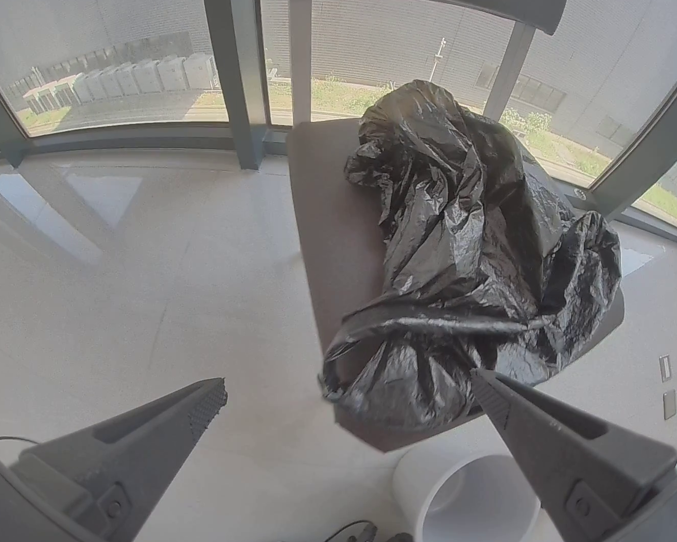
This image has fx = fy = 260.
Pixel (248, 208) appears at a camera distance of 0.776 m.
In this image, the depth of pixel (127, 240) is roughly 0.690 m.
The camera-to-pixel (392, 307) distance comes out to 0.165 m.
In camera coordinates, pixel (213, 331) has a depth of 0.612 m.
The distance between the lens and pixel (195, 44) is 0.582 m.
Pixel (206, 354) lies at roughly 0.587 m from the camera.
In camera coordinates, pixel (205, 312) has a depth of 0.630 m.
